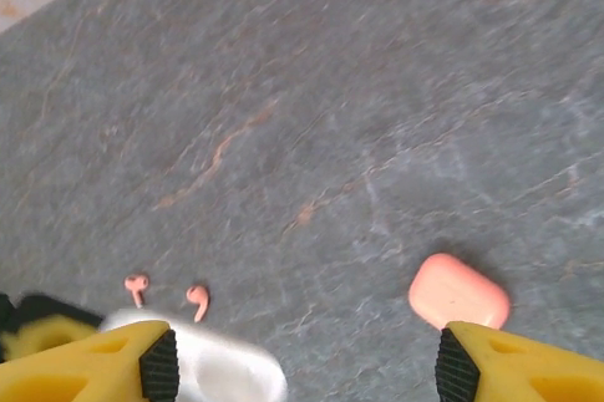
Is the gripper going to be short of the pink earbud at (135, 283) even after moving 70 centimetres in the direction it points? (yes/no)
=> no
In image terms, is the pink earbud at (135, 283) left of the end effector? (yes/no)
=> yes
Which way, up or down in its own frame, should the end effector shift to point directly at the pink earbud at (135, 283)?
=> down
